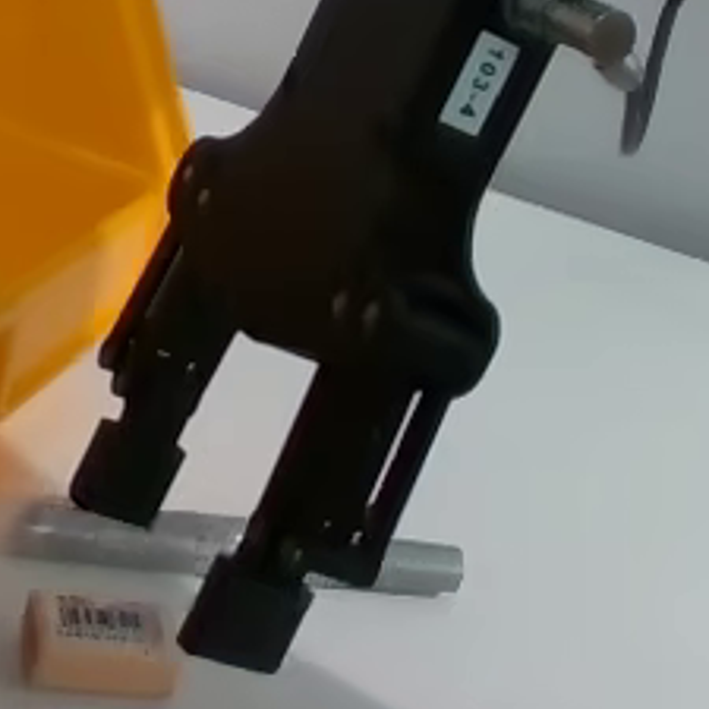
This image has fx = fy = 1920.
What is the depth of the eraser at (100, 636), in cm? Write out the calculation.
Physical size ≈ 2.1 cm
Edge pixels: (96, 693), (104, 599)
Apparent size = √((104 − 96)² + (693 − 599)²) = 94 px
Depth = focal length × physical size ÷ apparent size = 1920 × 2.1 ÷ 94 = 42.9 cm
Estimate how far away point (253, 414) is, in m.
0.566
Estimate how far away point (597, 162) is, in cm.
86.1
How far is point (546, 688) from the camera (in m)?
0.463
